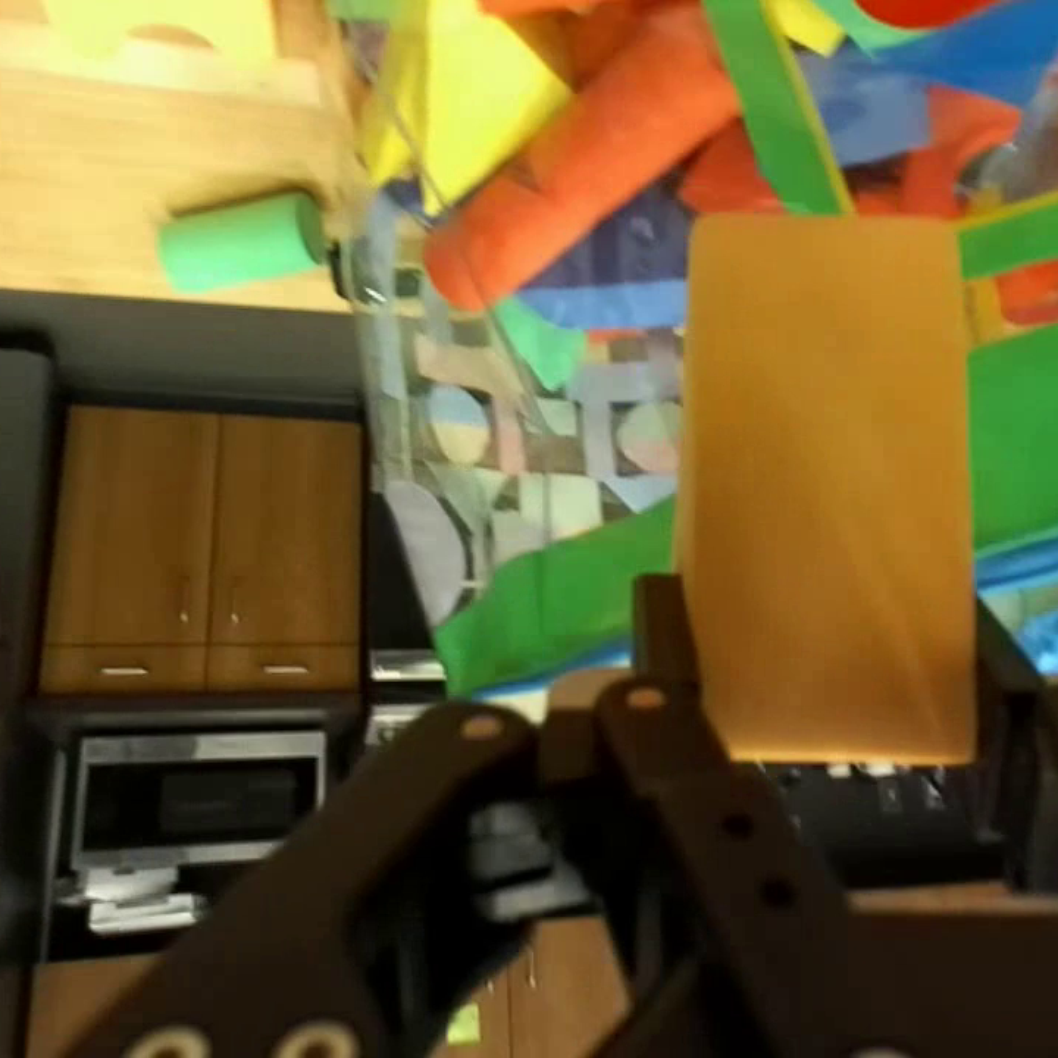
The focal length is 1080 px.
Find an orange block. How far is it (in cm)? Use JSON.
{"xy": [828, 484], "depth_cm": 14.7}
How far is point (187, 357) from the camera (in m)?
2.576
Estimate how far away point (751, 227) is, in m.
0.155
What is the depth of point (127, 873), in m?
2.486
